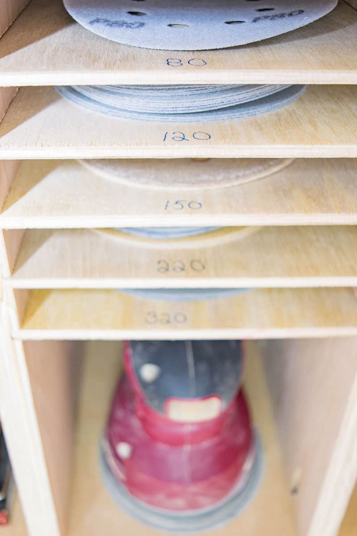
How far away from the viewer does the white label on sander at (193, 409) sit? It's about 54.6 cm away.
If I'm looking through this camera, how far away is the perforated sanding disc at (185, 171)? The perforated sanding disc at (185, 171) sits about 43.0 cm away.
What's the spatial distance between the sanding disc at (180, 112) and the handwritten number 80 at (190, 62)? My estimate is 3.3 cm.
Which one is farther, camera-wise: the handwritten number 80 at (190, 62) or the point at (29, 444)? The point at (29, 444) is further.
